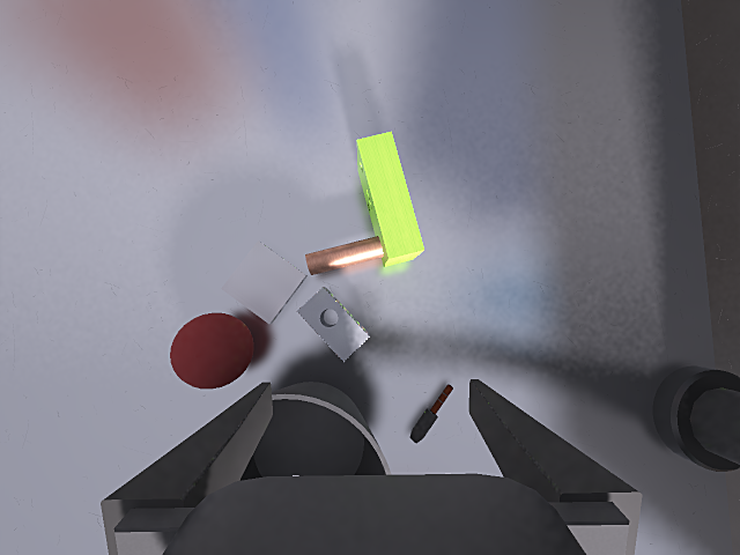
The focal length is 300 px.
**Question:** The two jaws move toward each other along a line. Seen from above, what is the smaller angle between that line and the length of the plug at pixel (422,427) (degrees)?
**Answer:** 53

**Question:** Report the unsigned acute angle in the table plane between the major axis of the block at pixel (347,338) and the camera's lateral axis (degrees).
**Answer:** 47

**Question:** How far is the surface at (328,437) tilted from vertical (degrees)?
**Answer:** 90

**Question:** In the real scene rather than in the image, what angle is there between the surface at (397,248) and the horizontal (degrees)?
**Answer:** 0

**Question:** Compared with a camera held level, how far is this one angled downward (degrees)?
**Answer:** 85

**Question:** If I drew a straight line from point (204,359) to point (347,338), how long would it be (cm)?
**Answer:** 11.1

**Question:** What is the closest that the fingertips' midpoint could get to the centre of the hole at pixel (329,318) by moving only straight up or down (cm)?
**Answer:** 4.5

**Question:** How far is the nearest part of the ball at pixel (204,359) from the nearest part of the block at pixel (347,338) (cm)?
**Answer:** 4.3

